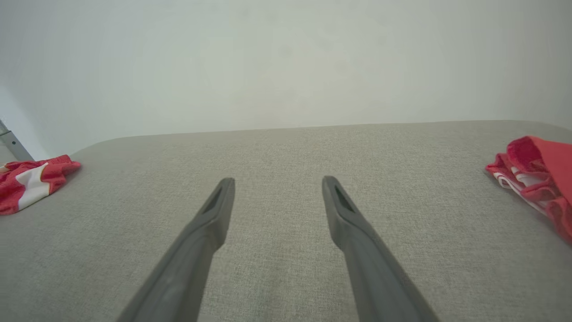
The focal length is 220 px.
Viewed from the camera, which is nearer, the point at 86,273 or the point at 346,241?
the point at 346,241

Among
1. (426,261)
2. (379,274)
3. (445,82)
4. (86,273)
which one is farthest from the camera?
(445,82)

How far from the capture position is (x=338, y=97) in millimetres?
544

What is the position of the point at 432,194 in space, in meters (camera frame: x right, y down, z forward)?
(0.148, 0.017, 0.221)

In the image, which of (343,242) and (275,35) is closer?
(343,242)

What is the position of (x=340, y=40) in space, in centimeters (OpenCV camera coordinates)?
(11.9, -30.2, 48.0)

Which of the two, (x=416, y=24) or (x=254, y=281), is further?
(x=416, y=24)

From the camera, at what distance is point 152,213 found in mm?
254

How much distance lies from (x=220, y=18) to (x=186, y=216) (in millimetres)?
491

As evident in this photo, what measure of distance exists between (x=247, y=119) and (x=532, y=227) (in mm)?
587

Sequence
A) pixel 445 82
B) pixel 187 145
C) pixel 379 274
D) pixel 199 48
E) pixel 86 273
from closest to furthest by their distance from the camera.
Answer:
pixel 379 274, pixel 86 273, pixel 187 145, pixel 445 82, pixel 199 48

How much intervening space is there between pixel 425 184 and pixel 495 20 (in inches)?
17.38

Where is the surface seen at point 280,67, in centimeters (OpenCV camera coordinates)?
(-1.5, -26.9, 53.3)

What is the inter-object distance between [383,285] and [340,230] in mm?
26

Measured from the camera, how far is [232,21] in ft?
1.648

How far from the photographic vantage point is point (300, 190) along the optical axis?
251 mm

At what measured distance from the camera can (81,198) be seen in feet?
0.992

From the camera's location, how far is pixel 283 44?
1.660ft

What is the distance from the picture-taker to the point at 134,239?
22.6cm

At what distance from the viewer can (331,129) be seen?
40.2 cm

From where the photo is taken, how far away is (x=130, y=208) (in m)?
0.266

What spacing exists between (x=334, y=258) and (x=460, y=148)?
24.5 centimetres

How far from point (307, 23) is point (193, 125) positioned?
0.422 m
